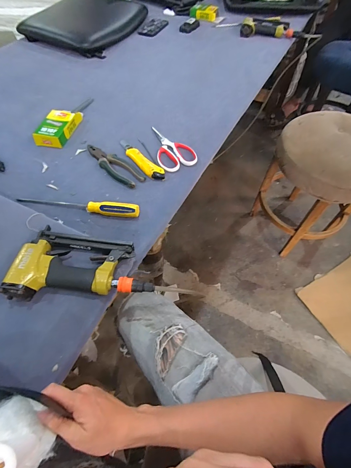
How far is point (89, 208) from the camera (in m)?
0.542
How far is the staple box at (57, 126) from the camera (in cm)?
70.0
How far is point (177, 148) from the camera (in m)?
0.671
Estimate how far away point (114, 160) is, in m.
0.629
